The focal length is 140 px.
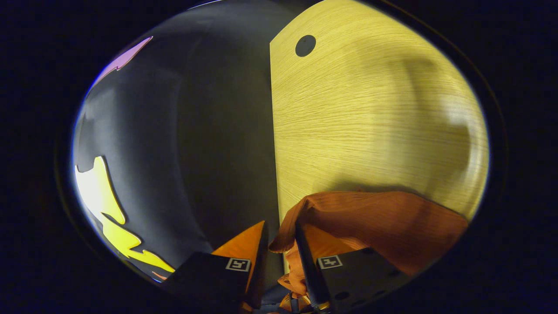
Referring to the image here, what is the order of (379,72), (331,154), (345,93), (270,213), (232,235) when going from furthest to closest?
(270,213), (232,235), (331,154), (345,93), (379,72)

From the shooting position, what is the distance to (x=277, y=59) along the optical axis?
0.303 meters

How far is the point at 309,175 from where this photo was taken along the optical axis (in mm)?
266

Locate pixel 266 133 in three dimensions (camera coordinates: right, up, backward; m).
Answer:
(-0.036, 0.080, -0.359)

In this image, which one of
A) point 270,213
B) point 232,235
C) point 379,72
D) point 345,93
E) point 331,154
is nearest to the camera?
point 379,72

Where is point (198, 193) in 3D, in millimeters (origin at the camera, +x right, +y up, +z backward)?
(-168, -77, -247)

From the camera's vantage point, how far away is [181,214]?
0.218 m

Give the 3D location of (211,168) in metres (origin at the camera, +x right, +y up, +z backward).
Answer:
(-0.143, -0.018, -0.269)

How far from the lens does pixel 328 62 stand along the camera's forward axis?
6.50 inches

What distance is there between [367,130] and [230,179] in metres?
0.283

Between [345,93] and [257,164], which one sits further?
[257,164]

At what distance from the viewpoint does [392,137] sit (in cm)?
11.7

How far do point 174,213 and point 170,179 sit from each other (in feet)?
0.264

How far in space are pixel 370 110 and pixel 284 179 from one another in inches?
10.62

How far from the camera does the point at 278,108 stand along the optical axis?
339mm

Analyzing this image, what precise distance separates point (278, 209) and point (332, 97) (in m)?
0.367

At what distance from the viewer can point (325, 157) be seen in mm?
221

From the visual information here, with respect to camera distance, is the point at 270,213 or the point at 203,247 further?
the point at 270,213

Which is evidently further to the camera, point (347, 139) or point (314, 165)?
point (314, 165)

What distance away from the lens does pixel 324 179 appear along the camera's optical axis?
23.0 cm

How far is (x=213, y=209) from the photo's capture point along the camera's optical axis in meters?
0.268

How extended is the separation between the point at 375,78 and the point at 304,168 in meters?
0.224

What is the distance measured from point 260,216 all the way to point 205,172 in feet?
0.668
